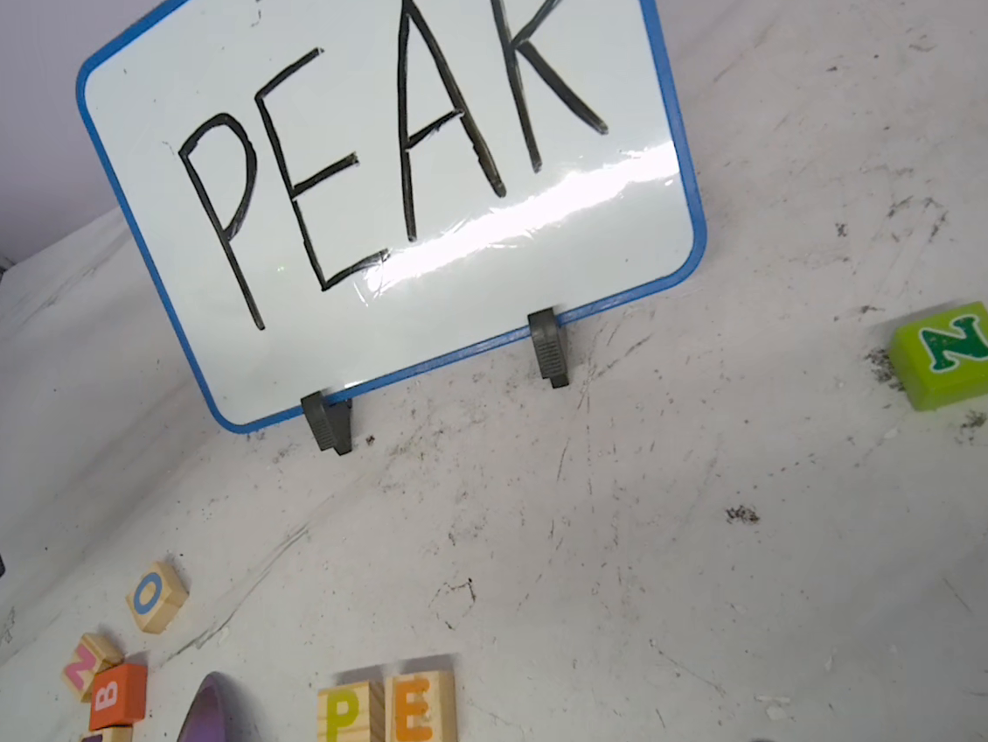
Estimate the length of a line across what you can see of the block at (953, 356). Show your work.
Real size: about 3.2 cm
Edges: (940, 314), (966, 399)
Size in pixels = sqrt((966 - 940)^2 + (399 - 314)^2) = 89 px
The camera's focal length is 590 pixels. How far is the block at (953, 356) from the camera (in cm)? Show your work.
Distance = focal length * real size / size in pixels = 590 * 3.2 / 89 = 21.2 cm
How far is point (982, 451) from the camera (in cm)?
22.3
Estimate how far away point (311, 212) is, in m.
0.33
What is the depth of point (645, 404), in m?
0.29
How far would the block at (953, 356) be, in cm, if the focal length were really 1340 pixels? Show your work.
Distance = focal length * real size / size in pixels = 1340 * 3.2 / 89 = 48.2 cm
